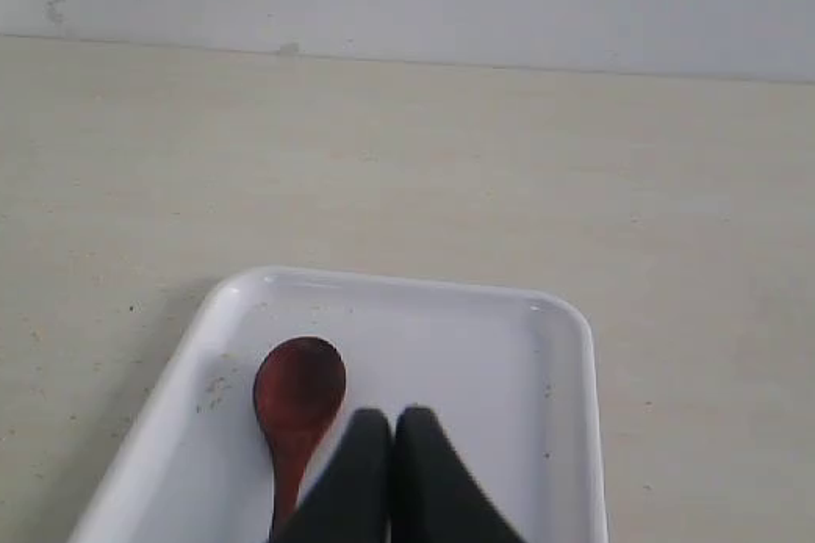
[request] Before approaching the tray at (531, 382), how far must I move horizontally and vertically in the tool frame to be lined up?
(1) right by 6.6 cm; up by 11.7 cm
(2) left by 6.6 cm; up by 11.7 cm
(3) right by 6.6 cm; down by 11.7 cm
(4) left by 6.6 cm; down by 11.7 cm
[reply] 3
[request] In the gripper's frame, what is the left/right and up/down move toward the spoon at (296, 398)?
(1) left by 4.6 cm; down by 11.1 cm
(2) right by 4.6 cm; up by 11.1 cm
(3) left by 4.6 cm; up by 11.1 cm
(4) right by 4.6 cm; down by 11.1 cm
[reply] 1
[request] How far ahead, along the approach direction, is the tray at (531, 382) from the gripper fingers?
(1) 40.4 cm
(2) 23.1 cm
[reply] 2
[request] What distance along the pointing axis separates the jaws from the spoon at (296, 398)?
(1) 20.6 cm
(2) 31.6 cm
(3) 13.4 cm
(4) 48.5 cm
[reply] 1
